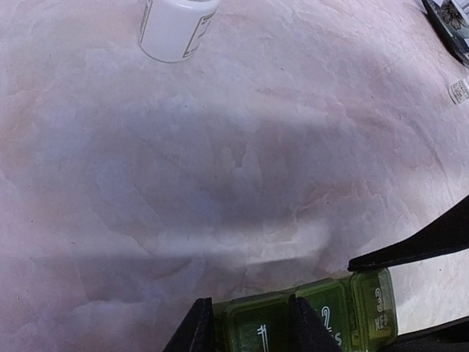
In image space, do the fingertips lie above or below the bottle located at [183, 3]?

In the 2D image, the fingertips are below the bottle located at [183, 3].

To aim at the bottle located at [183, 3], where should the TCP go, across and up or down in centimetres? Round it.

Adjust 3 centimeters to the left and 10 centimeters up.

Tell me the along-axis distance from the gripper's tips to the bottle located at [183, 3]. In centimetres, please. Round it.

About 6 centimeters.

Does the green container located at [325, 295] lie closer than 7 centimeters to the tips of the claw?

Yes.

